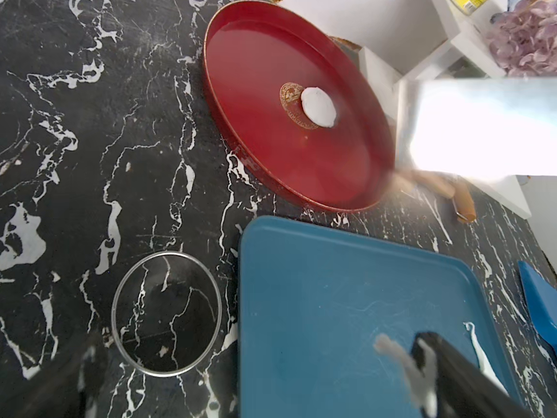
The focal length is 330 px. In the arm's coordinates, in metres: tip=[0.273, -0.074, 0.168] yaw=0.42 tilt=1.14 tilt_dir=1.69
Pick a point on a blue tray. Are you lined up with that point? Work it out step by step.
Blue tray: pixel (330, 286)
Where the gripper would land if lowered vertically: (127, 376)
Error right in the picture ≈ 0.176 m
Error up in the picture ≈ 0.074 m
Picture right, in the arm's axes = (cos(yaw), sin(yaw)) = (cos(0.42), sin(0.42)) = (0.913, 0.408)
Picture up, in the arm's axes = (-sin(yaw), cos(yaw)) = (-0.408, 0.913)
Move = error right × picture right + error up × picture up = 0.176 × (0.913, 0.408) + 0.074 × (-0.408, 0.913) = (0.130, 0.139) m
Goal = tip + move = (0.273, -0.074) + (0.130, 0.139) = (0.403, 0.065) m
Distance to move = √(0.130² + 0.139²) = 0.190 m
Lined up (within 0.02 m)? 0.190 ≥ 0.02, so no
